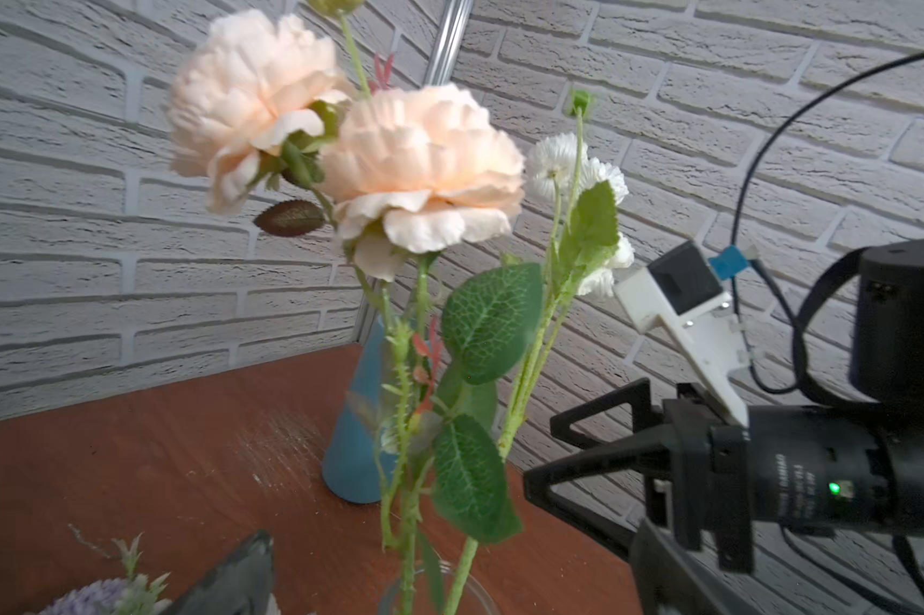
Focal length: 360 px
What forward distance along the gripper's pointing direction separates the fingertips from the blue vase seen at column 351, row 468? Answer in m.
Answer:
0.261 m
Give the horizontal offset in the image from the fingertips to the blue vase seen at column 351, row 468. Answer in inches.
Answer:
left by 4.7 in
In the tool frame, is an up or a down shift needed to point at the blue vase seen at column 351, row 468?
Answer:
down
